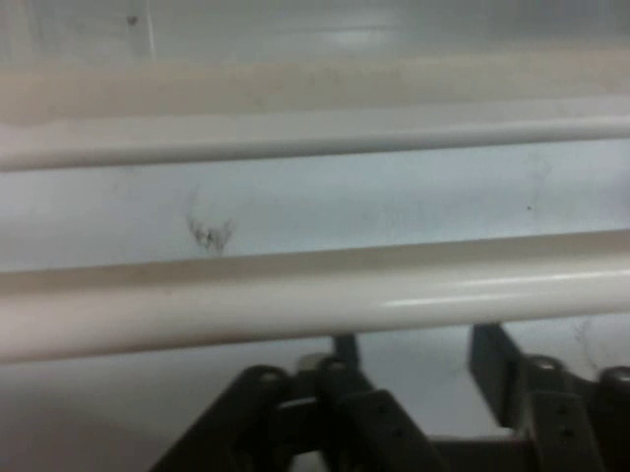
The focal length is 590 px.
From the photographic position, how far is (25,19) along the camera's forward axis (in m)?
0.315

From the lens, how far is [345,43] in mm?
323

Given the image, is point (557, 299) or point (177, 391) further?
point (177, 391)

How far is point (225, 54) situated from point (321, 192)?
0.306 ft

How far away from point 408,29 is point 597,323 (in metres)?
0.180

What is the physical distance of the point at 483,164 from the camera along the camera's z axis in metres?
0.302

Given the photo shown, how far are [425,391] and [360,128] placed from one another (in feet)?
0.524

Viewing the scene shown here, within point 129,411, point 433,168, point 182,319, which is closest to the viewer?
point 182,319

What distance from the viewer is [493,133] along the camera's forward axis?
0.446 feet

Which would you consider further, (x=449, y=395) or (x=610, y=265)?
(x=449, y=395)

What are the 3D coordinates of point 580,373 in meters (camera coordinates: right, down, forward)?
(0.117, 0.061, 0.265)

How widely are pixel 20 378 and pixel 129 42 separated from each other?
175 mm

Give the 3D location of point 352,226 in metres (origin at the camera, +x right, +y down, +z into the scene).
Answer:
(0.018, -0.004, 0.286)

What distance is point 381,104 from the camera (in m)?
0.135

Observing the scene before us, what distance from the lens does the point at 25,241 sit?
0.275 meters

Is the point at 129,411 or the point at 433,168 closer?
the point at 129,411

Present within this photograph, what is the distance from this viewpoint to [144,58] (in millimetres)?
313

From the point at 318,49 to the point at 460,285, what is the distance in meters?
0.206

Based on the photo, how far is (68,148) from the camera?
128 mm

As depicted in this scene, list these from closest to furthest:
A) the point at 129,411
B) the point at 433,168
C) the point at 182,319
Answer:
1. the point at 182,319
2. the point at 129,411
3. the point at 433,168

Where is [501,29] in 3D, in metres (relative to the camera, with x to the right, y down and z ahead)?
(0.103, -0.114, 0.332)

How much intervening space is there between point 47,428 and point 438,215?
19.6cm

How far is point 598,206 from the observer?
297mm
